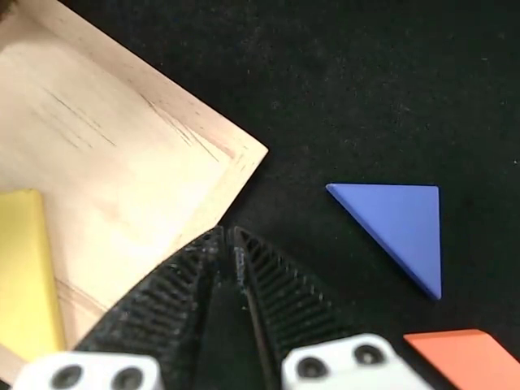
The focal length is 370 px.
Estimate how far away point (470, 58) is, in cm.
17.6
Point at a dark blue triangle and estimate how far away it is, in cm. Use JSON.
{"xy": [397, 223], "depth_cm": 15.3}
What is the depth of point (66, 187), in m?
0.142
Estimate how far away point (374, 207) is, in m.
0.153
